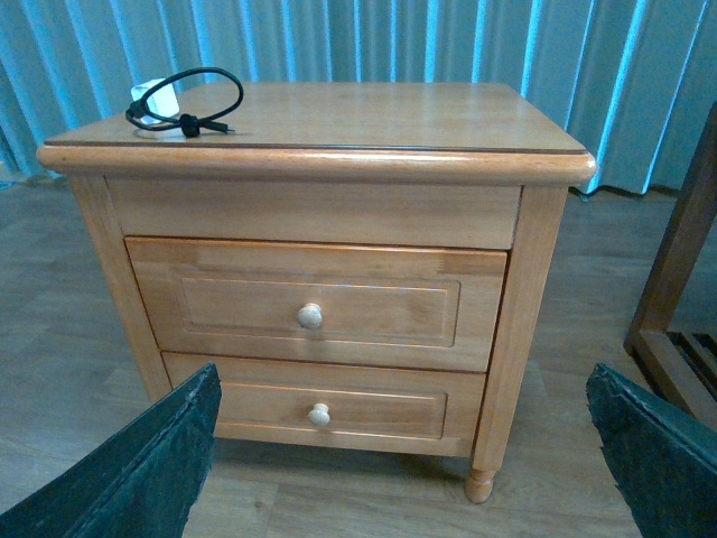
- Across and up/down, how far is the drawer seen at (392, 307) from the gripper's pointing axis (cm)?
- right by 2.4 cm; down by 18.0 cm
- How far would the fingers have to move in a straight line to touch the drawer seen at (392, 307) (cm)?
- about 34.3 cm
